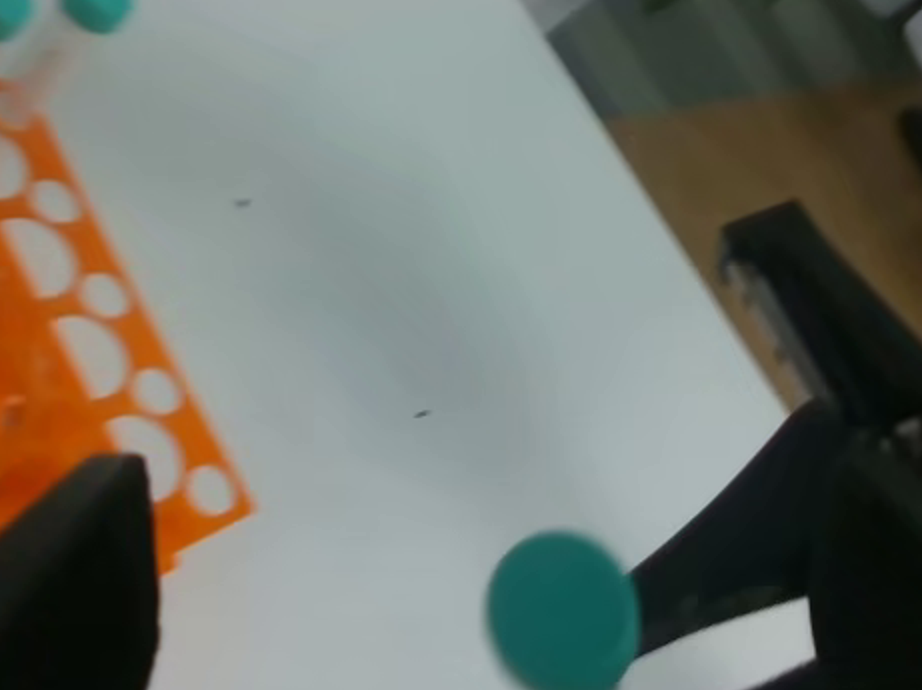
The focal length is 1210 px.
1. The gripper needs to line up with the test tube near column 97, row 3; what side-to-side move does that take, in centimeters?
10.8cm to the left.
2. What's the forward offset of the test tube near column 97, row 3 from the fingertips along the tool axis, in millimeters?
Roughly 260mm ahead of the tips.
